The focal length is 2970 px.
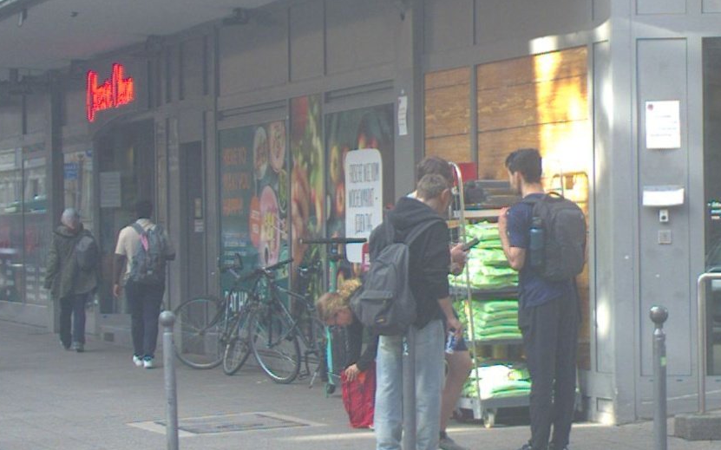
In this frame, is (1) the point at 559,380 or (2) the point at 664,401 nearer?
(1) the point at 559,380

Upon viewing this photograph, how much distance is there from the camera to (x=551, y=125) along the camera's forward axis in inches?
819

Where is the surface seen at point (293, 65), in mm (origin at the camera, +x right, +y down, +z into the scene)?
(-629, -1485, 27837)

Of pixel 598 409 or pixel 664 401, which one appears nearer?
pixel 598 409

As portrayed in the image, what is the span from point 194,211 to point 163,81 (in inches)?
63.4

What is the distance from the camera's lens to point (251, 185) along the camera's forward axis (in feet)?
97.2

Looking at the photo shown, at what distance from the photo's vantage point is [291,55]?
27.9 m

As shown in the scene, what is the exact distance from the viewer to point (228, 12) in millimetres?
28859

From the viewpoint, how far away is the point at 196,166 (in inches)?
1261

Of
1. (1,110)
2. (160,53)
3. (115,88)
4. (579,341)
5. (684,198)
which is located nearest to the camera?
(579,341)

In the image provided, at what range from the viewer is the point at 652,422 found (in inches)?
749

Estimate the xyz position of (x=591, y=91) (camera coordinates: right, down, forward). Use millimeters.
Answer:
(1547, -888, 19911)

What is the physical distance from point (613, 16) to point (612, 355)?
223 centimetres

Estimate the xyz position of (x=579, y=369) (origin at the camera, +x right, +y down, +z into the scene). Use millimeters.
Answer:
(1240, 820, 16888)

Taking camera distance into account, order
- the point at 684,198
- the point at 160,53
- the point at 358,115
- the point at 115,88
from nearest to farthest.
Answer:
the point at 684,198
the point at 358,115
the point at 160,53
the point at 115,88

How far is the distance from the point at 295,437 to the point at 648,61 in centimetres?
339

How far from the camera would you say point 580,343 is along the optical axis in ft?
55.4

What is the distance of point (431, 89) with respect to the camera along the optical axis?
23.2 metres

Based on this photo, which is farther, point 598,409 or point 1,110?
point 1,110

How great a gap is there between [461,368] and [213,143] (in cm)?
1472

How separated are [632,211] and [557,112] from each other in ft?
5.45

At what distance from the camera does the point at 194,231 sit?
29.2 metres

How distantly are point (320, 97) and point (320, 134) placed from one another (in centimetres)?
35
